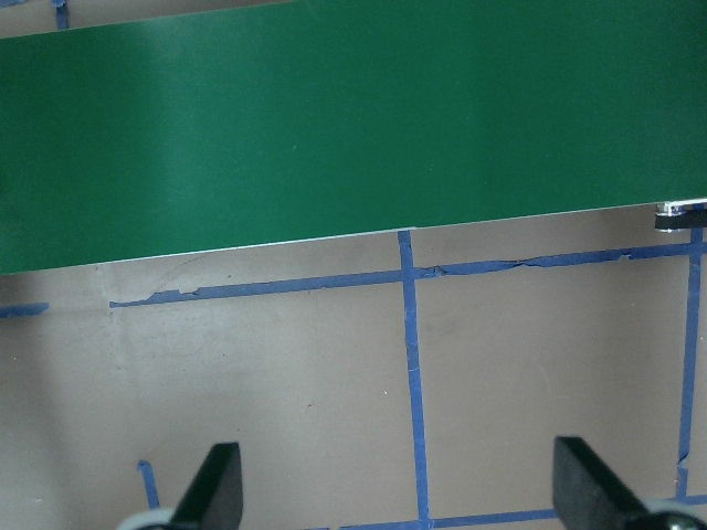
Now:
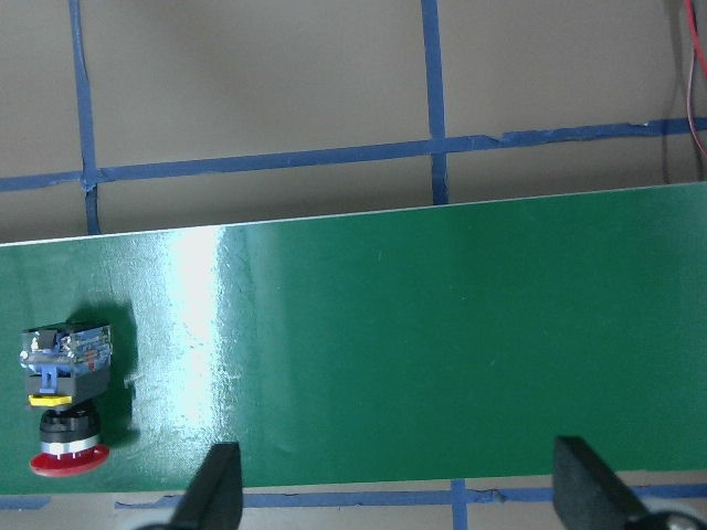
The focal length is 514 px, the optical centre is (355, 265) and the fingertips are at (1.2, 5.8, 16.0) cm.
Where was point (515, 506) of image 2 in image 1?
[454, 279]
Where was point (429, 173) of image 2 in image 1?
out of view
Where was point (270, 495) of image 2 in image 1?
[249, 285]
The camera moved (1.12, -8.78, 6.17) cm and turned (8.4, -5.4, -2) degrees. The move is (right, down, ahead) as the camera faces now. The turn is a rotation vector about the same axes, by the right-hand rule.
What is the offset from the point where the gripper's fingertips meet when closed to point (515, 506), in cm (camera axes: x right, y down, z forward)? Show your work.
Same point in image 1: (454, 279)
Lens distortion: small
Corrected for the turn = (454, 279) rotated by (-8.4, 5.4, 2) degrees = (505, 361)
Parallax in y = 361 - 506 = -145 px
Pixels from centre = 361 - 265 = 96 px
Depth = (focal length × move down - pixels from centre × move ahead) / parallax = (514 × (-8.78) - 96 × 6.17) / (-145) = (-4512.92 - 592.32) / (-145) = -5105.24 / (-145) = 35.2 cm
Right of the camera = (x - centre x) × depth / focal length = (515 - 355) × 35.2 / 514 = 11.0 cm
Down from the camera = (y - centre y) × depth / focal length = (506 - 265) × 35.2 / 514 = 16.5 cm
Offset = (right, down, depth) - fingertips = (11.0, 16.5, 35.2) - (1.2, 5.8, 16.0) = (9.8, 10.7, 19.2) cm
Between the fingers? no
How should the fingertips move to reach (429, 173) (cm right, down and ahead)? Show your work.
Same point in image 1: out of view, so can't triangulate
Depth by eye ≈ 33.9 cm
Right of the camera = (x - centre x) × depth / focal length = (429 - 355) × 33.9 / 514 = 4.9 cm
Down from the camera = (y - centre y) × depth / focal length = (173 - 265) × 33.9 / 514 = -6.1 cm
Offset = (right, down, depth) - fingertips = (4.9, -6.1, 33.9) - (1.2, 5.8, 16.0) = (3.7, -11.9, 17.9) cm
Between the fingers? no
